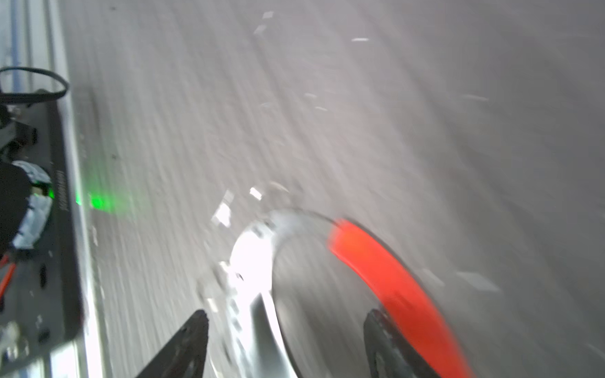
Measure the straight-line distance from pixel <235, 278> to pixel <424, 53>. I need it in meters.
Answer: Straight line: 0.157 meters.
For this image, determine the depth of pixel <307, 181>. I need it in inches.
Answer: Looks like 5.1 inches.
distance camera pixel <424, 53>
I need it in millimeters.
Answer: Pixel <424, 53> sits about 132 millimeters away.
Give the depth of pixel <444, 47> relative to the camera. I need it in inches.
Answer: Depth: 5.1 inches.
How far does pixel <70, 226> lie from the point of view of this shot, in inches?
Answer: Pixel <70, 226> sits about 6.2 inches away.
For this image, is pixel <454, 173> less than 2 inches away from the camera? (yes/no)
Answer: No
